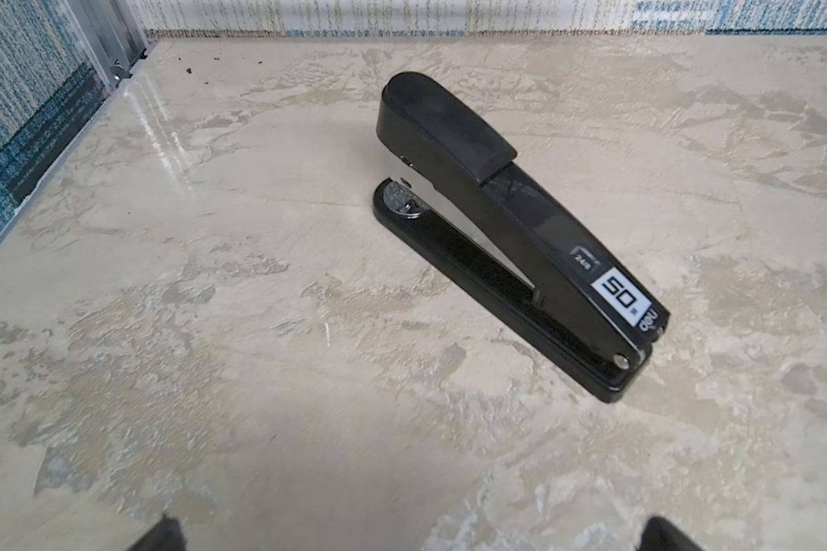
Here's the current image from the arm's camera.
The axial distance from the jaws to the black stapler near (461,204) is 0.12m.
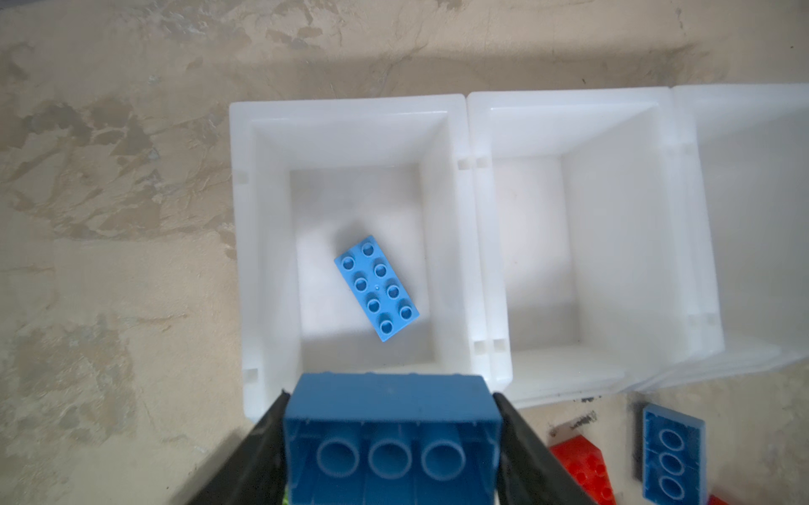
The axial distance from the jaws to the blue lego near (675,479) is 0.05m.
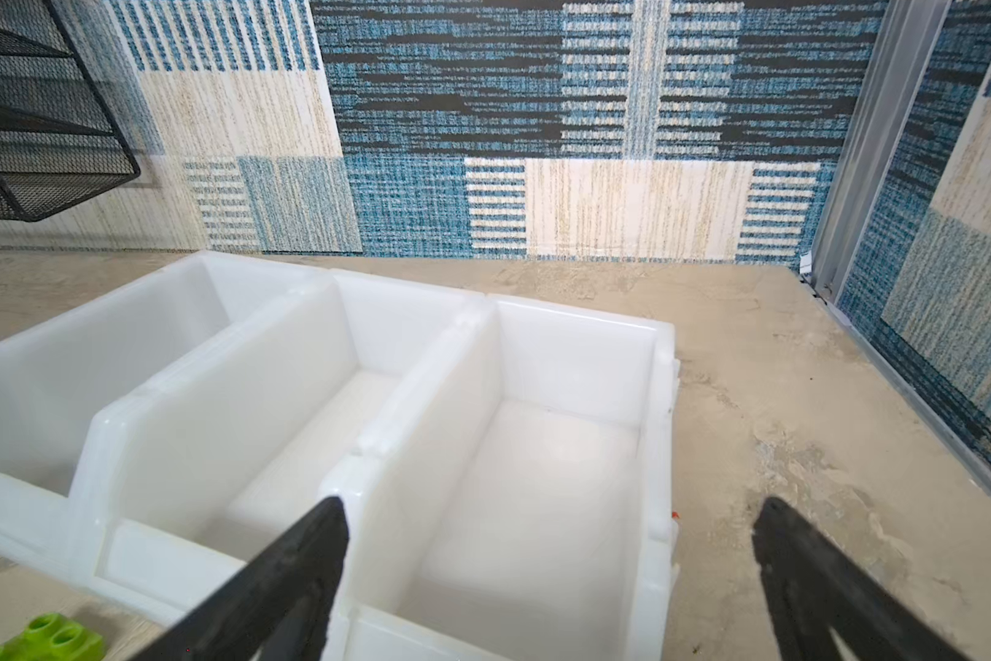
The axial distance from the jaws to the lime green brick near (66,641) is 0.03m.
